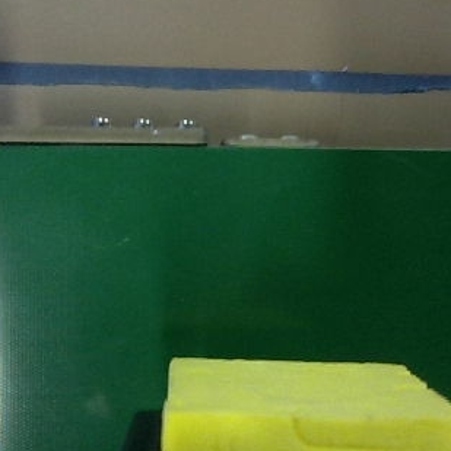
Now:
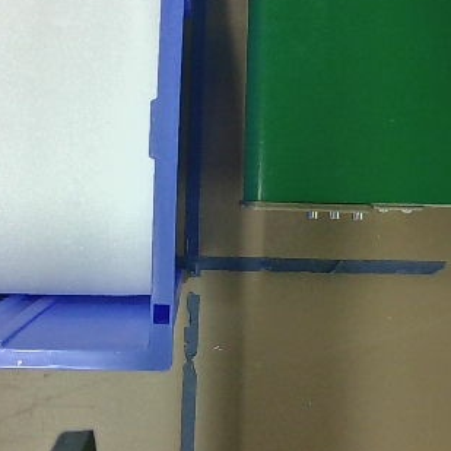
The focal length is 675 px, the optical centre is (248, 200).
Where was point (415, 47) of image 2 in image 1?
[281, 297]
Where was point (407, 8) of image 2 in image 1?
[264, 225]
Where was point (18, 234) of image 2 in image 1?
out of view
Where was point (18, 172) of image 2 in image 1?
out of view
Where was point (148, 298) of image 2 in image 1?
out of view
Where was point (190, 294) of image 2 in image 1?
out of view
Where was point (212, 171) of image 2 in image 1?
out of view
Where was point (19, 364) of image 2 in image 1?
out of view
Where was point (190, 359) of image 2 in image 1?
out of view
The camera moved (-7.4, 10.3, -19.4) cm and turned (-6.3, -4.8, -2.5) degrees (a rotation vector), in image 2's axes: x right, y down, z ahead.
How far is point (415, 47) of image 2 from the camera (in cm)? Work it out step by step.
In image 1: (281, 297)
Lens distortion: small
Corrected for the turn = (281, 297) rotated by (6.3, 4.8, 2.5) degrees = (335, 225)
Shift in y = 225 − 47 = 178 px
Pixels from centre = 225 − 200 = 25 px
Depth = (focal length × move down − pixels from centre × move ahead) / shift = (675 × 10.3 − 25 × (-19.4)) / 178 = (6952.5 − (-485)) / 178 = 7437.5 / 178 = 41.8 cm
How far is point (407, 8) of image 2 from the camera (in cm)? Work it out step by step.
In image 1: (264, 225)
Lens distortion: small
Corrected for the turn = (264, 225) rotated by (6.3, 4.8, 2.5) degrees = (321, 153)
Shift in y = 153 − 8 = 145 px
Pixels from centre = 153 − 200 = -47 px
Depth = (focal length × move down − pixels from centre × move ahead) / shift = (675 × 10.3 − (-47) × (-19.4)) / 145 = (6952.5 − 911.8) / 145 = 6040.7 / 145 = 41.7 cm
